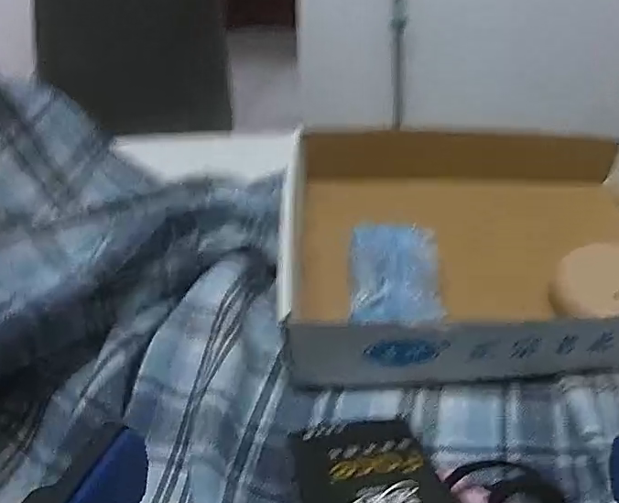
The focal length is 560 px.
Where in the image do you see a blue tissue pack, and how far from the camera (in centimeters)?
(394, 270), 25.8 centimeters

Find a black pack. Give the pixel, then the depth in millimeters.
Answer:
[366,476], 165 millimeters

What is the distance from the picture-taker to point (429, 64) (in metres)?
1.354

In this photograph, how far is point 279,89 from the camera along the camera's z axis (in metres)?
2.993

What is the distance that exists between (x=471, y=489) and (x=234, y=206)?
0.190 meters

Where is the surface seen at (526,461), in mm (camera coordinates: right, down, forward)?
(85, 84, 202)

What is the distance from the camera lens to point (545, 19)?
1.233 m

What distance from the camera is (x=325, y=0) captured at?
130.4 cm

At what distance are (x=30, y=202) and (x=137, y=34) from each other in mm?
791

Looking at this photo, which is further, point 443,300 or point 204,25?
point 204,25

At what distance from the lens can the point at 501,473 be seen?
0.655 ft

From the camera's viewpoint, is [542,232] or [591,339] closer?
[591,339]

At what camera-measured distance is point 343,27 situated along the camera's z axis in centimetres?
133.5

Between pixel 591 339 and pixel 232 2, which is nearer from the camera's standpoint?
pixel 591 339

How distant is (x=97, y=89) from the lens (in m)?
0.963

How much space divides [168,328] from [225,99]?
3.255 ft

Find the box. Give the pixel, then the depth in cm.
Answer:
[508, 353], 22.5 cm

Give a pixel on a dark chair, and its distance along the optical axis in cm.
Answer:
[133, 32], 92.1 cm

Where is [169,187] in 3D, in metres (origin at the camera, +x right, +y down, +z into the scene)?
(-0.077, -0.035, 0.301)

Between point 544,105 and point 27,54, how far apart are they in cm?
201.9

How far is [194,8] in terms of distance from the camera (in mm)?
948
